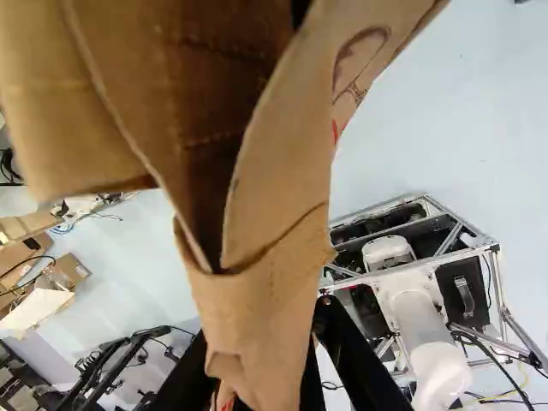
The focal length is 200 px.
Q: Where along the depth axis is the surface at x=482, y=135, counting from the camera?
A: Approximately 93.2 centimeters
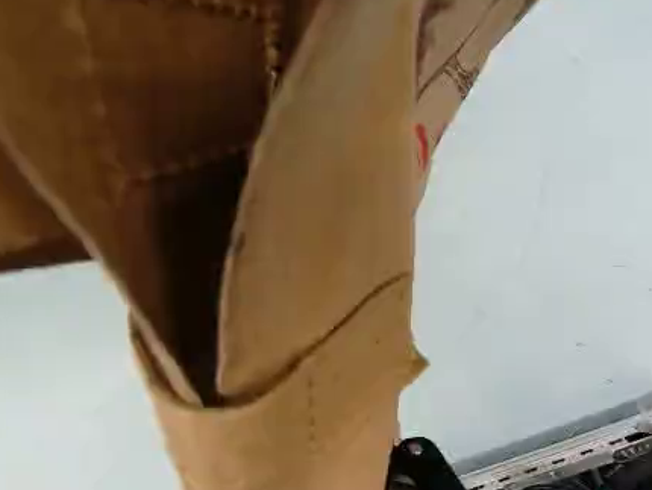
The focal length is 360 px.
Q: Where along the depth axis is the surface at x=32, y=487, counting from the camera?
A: Approximately 90.3 centimeters
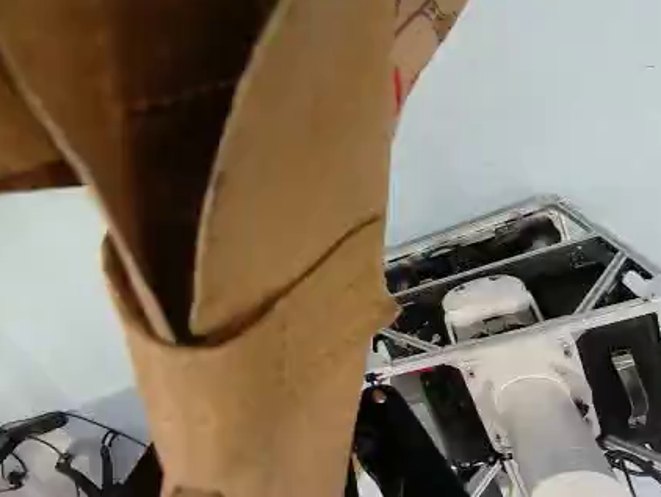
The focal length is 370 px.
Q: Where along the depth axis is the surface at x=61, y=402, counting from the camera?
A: Approximately 174.2 centimeters
